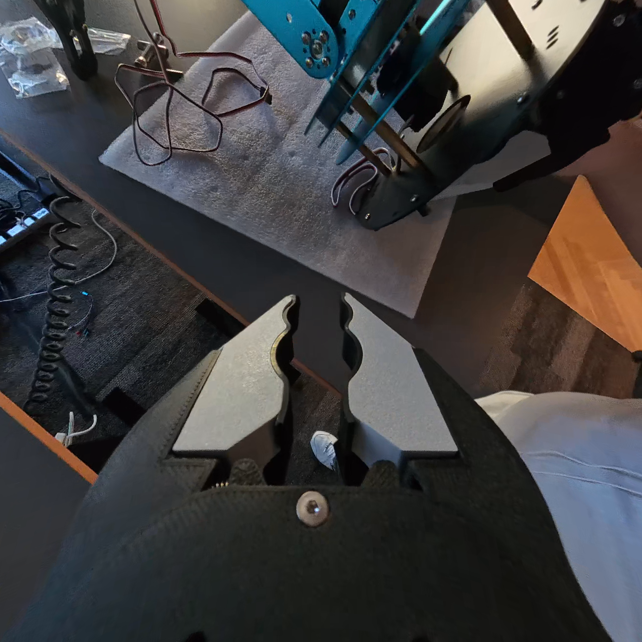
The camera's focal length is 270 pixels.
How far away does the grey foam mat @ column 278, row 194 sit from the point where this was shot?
23.0 cm
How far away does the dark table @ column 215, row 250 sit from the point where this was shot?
21.0 cm
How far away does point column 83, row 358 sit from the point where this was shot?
110.0 cm
